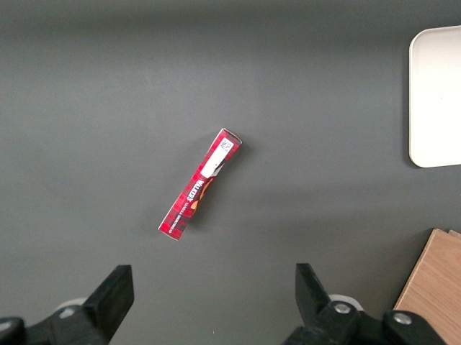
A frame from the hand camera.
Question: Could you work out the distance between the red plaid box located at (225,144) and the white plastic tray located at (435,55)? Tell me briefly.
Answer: I get 0.437 metres.

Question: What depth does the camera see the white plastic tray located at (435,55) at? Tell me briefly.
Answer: 0.529 metres.

